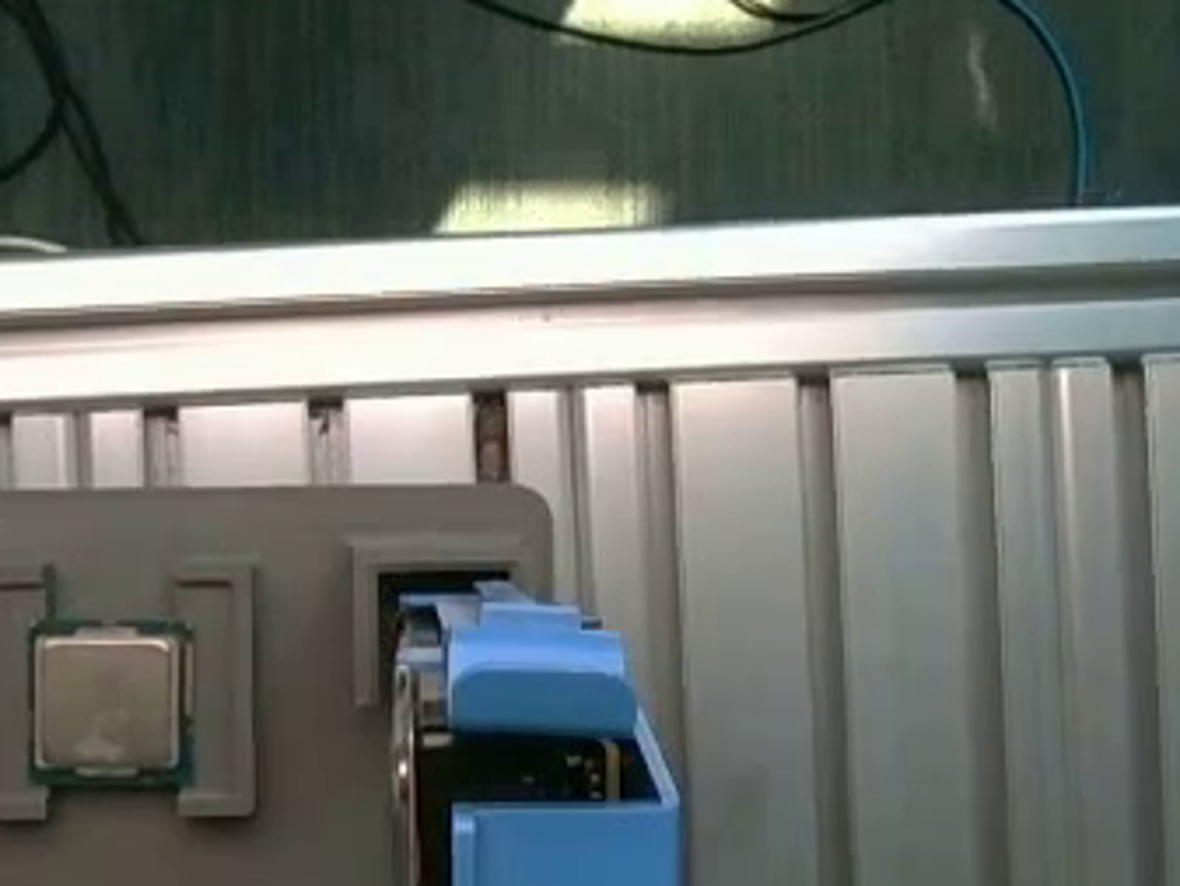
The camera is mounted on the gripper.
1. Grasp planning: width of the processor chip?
Measured across, the processor chip comes to 35 mm.
